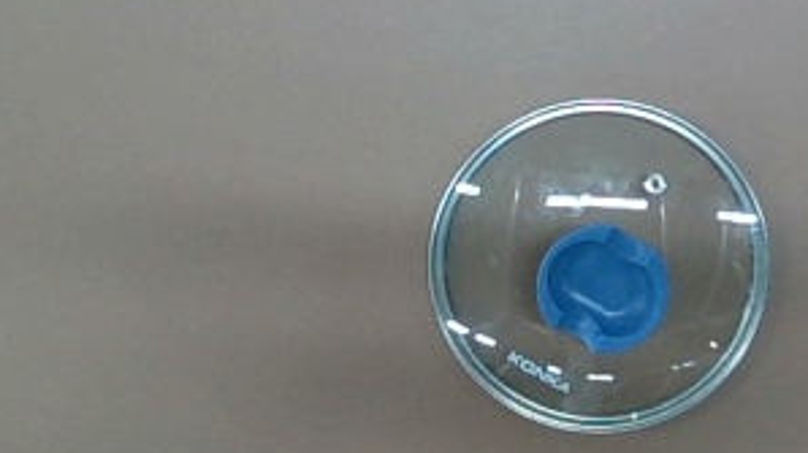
Set the gripper width for the blue knob near (597, 288): how wide is it?
=> The blue knob near (597, 288): about 2.5 inches.
What depth would a depth sensor at the camera report for the blue knob near (597, 288)?
=> It's 19.3 inches away.
